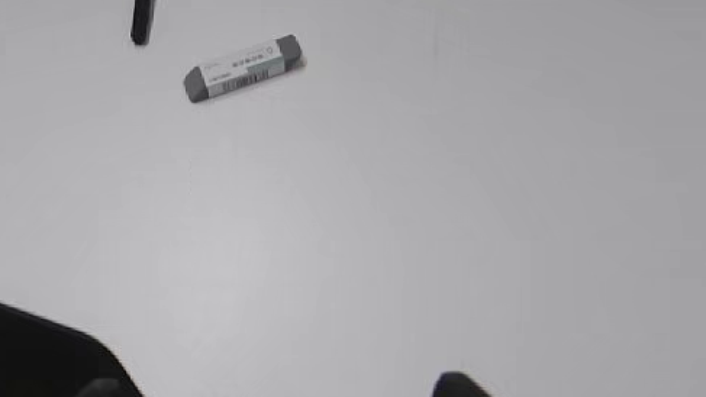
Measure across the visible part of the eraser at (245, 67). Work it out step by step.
True span ≈ 6.5 cm
Endpoints: (184, 89), (300, 48)
Span in pixels = √((300 − 184)² + (89 − 48)²) = 123 px
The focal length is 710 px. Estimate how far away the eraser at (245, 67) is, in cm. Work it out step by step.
Distance = focal length × true span ÷ span in pixels = 710 × 6.5 ÷ 123 = 37.5 cm
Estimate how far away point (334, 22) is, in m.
0.396
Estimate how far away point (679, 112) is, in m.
0.364
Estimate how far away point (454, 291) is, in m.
0.336
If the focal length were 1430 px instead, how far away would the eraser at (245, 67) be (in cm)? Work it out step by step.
Distance = focal length × true span ÷ span in pixels = 1430 × 6.5 ÷ 123 = 75.6 cm
